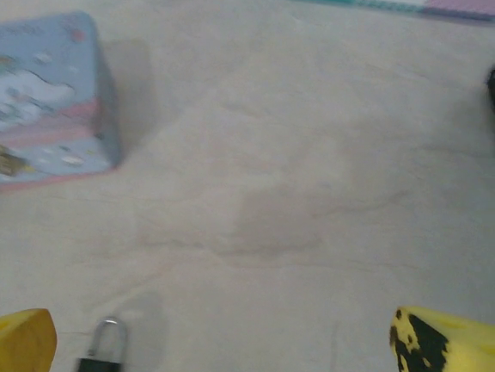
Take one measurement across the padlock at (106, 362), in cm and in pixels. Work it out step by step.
True span ~ 2.8 cm
Edge pixels: (83, 357), (121, 366)
Span in the image = sqrt((121 - 83)**2 + (366 - 357)**2) = 39 px
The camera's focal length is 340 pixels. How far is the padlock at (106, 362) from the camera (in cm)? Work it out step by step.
Depth = focal length * true span / span in the image = 340 * 2.8 / 39 = 24.4 cm
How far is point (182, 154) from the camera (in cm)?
32.5
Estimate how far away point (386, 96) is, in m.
0.354
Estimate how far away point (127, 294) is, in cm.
27.0
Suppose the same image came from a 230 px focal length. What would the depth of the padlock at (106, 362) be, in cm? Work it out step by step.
Depth = focal length * true span / span in the image = 230 * 2.8 / 39 = 16.5 cm
